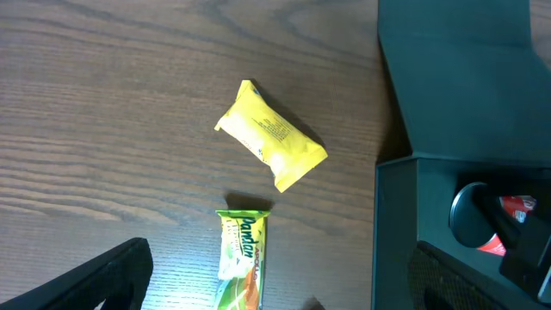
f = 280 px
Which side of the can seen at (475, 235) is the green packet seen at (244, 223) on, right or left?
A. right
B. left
B
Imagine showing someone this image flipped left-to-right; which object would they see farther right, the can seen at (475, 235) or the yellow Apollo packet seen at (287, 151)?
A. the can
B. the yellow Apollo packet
B
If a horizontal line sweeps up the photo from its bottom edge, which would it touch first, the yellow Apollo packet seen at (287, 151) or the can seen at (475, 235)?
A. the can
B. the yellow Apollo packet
A
